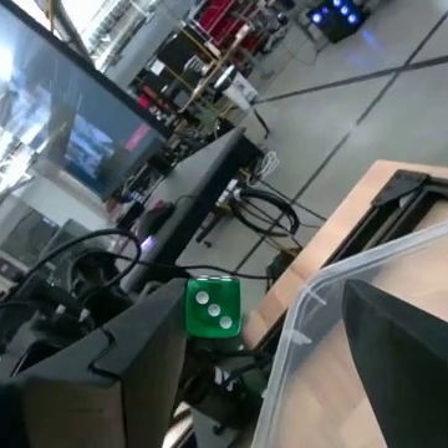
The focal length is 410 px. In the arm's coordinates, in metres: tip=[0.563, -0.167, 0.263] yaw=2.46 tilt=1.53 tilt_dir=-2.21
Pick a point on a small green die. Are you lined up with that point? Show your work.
Small green die: pixel (213, 309)
Spot straight below the gripper: (267, 294)
Offset right in the picture ≈ -0.010 m
Offset up in the picture ≈ -0.005 m
Picture right, in the arm's axes = (cos(yaw), sin(yaw)) = (cos(2.46), sin(2.46)) = (-0.777, 0.630)
Picture up, in the arm's axes = (-sin(yaw), cos(yaw)) = (-0.630, -0.777)
Move = offset right * picture right + offset up * picture up = -0.010 * (-0.777, 0.630) + (-0.005) * (-0.630, -0.777) = (0.011, -0.002) m
Target = tip + move = (0.563, -0.167) + (0.011, -0.002) = (0.574, -0.169) m
Length of the move = sqrt(0.011^2 + (-0.002)^2) = 0.011 m
Lined up (within 0.02 m)? 0.011 < 0.02, so yes
